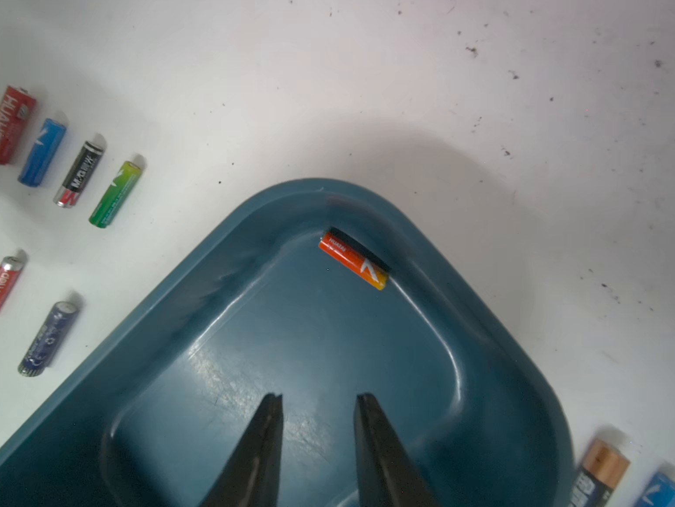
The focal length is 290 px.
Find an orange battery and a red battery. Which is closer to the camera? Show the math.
Orange battery: pixel (350, 258), depth: about 16.3 cm
Red battery: pixel (18, 103), depth: about 19.0 cm
Comparison: 16.3 < 19.0
Closer: orange battery
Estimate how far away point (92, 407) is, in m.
0.161
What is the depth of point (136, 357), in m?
0.156
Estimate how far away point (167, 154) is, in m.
0.184
